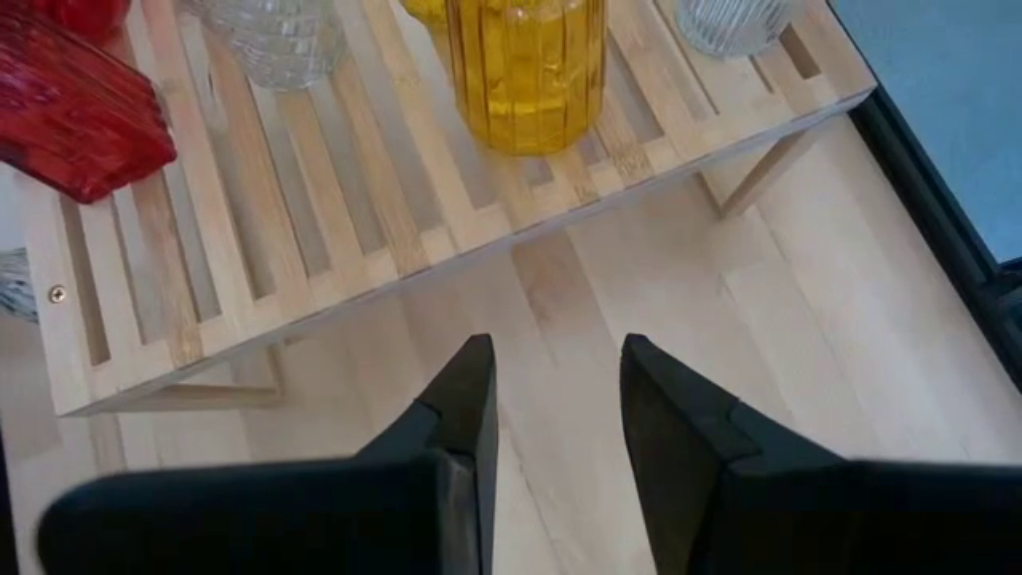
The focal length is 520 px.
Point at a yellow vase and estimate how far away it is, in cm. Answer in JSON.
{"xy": [527, 42], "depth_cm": 17.3}
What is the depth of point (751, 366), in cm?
37.6
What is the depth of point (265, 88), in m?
0.251
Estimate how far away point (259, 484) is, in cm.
3.5
